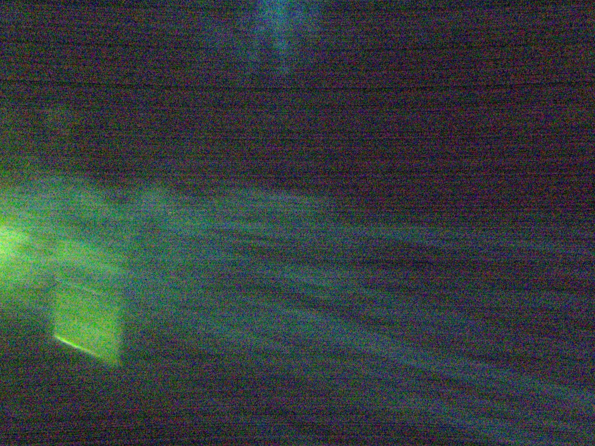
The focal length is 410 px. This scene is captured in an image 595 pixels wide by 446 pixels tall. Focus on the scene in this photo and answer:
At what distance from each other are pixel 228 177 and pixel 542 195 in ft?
16.7

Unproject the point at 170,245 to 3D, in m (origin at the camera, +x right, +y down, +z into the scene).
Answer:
(-1.90, 0.33, 6.20)

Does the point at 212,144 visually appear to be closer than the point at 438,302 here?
No

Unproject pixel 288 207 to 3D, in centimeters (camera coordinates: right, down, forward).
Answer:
(-13, -23, 632)

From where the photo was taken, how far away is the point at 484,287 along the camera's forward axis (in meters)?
4.03

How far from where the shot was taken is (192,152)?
831cm

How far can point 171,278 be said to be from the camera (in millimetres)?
5267

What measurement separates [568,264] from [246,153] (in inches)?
218

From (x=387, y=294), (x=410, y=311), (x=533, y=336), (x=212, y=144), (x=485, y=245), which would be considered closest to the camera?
(x=533, y=336)

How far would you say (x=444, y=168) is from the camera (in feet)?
20.5

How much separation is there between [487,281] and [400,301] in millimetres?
898

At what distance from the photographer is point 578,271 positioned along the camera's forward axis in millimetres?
3883

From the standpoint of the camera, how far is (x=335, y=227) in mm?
5567

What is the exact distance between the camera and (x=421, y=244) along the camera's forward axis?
4.80 metres

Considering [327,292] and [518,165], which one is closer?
[327,292]

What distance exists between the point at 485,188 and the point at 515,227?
1030mm

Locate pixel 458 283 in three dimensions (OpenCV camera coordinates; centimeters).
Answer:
(166, 60, 414)

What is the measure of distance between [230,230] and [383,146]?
9.06 ft

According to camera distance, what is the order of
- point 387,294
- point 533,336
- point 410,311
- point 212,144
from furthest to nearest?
1. point 212,144
2. point 387,294
3. point 410,311
4. point 533,336

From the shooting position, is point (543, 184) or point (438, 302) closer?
point (438, 302)

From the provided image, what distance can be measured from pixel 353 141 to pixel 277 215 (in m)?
1.65

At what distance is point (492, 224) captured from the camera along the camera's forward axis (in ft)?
16.0

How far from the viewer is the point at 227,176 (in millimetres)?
7833
